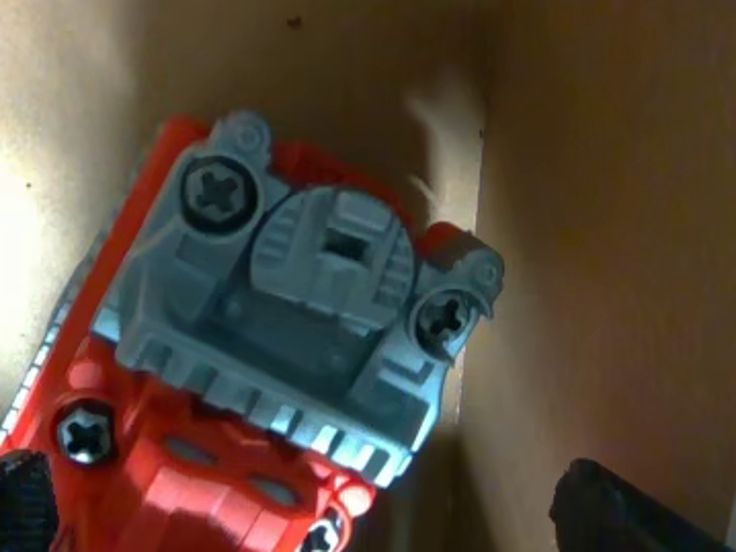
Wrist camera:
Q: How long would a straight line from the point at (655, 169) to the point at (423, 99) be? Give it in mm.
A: 68
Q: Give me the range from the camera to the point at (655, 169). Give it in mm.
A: 97
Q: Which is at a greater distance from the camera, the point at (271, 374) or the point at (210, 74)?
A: point at (210, 74)
